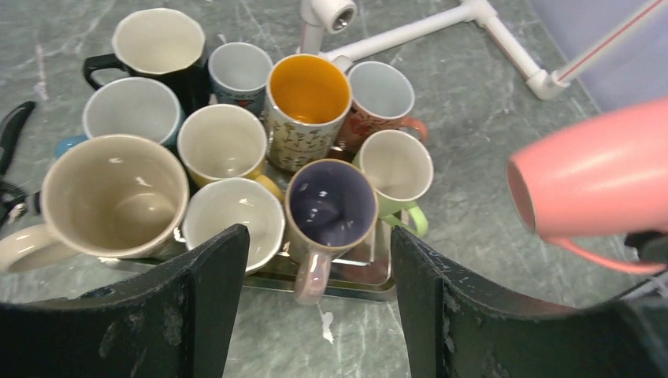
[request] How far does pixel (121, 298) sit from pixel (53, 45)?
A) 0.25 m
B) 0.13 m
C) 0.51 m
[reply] C
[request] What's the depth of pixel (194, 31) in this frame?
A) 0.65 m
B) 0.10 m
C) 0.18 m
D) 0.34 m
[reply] D
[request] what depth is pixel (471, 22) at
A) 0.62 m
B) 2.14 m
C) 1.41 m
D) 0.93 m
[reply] A
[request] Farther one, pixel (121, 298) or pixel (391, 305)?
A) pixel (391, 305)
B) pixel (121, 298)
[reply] A
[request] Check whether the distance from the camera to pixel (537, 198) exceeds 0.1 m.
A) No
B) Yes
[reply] B
